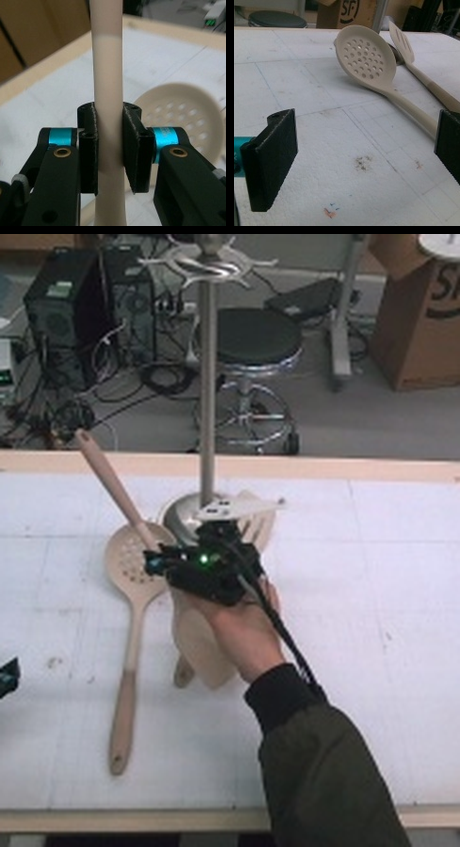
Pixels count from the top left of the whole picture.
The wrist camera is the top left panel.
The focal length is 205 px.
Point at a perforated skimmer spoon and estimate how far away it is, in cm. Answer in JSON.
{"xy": [178, 110], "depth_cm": 20.6}
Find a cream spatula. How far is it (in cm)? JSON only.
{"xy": [106, 56], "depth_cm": 8.6}
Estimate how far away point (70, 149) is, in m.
0.067
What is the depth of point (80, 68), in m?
0.393
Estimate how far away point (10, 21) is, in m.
1.586
